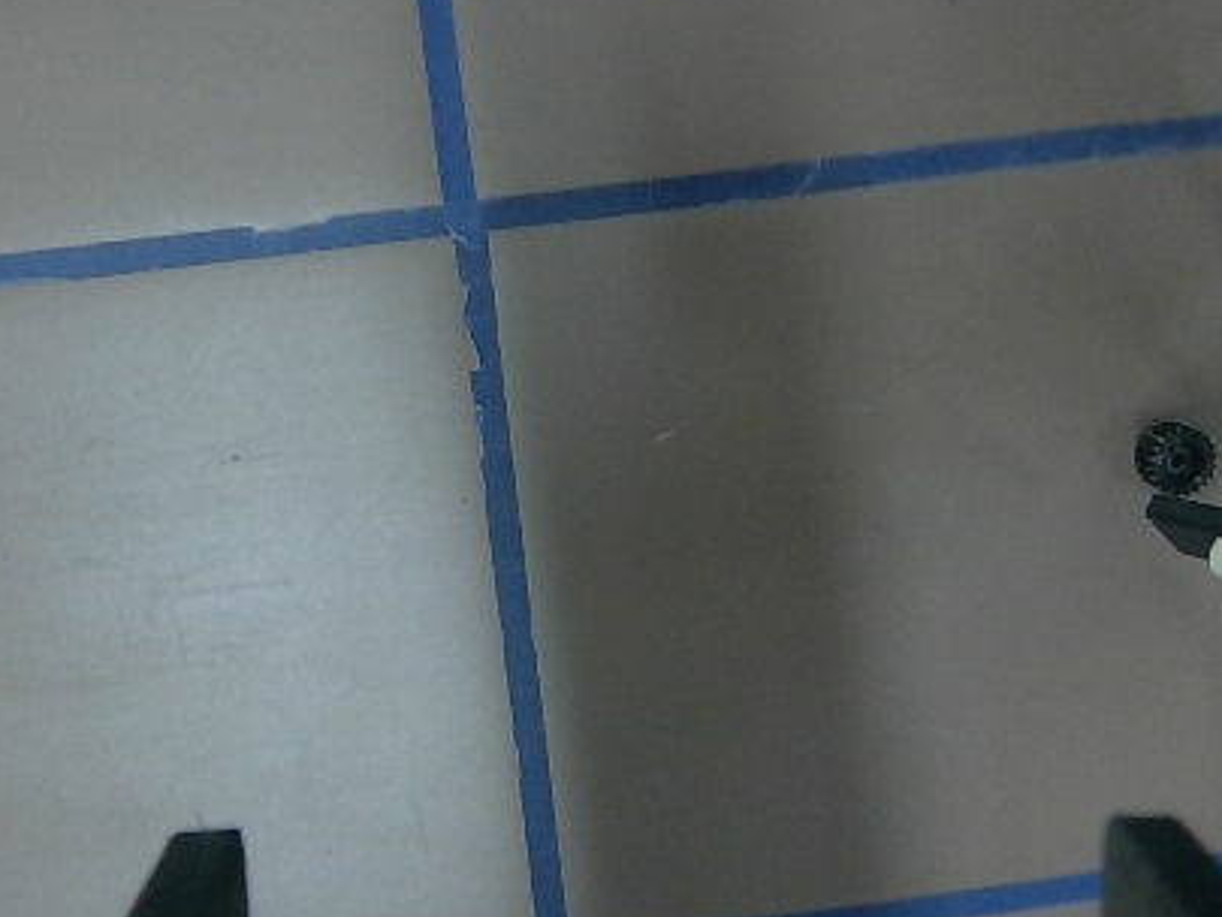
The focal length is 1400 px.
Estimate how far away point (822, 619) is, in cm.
43.7
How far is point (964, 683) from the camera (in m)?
0.441
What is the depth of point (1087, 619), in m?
0.439
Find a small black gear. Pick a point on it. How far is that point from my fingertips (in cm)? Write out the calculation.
Where the fingertips would meet: pixel (665, 851), depth ≈ 16.0 cm
Small black gear: pixel (1175, 456), depth ≈ 42.8 cm
Ahead = object depth − fingertip depth = 42.8 − 16.0 = 26.8 cm
Right of the fingertips ≈ 17.7 cm
Down from the fingertips ≈ -2.5 cm
Total distance = √(ahead² + right² + down²) = √(26.8² + 17.7² + (-2.5)²) = 32.2 cm
